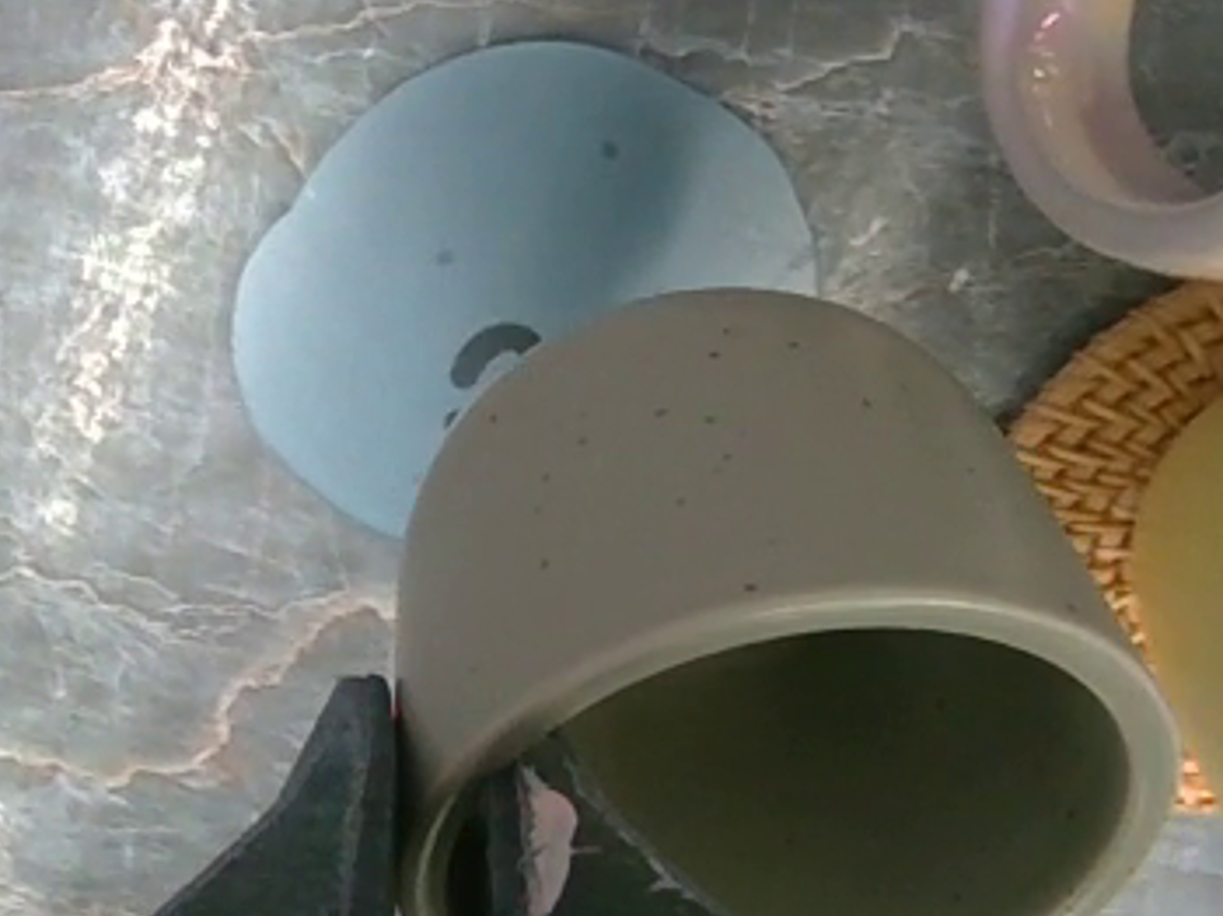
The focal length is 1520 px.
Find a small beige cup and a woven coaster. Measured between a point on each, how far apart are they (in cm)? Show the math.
Small beige cup: pixel (746, 578), depth ≈ 11.4 cm
Woven coaster: pixel (1210, 333), depth ≈ 23.1 cm
Difference across the image ≈ 9.9 cm
Depth difference = 23.1 − 11.4 = 11.7 cm
Distance = √(difference across the image² + depth difference²) = √(9.9² + 11.7²) = 15.3 cm
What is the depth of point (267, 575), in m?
0.25
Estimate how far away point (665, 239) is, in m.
0.23
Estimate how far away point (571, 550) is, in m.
0.12
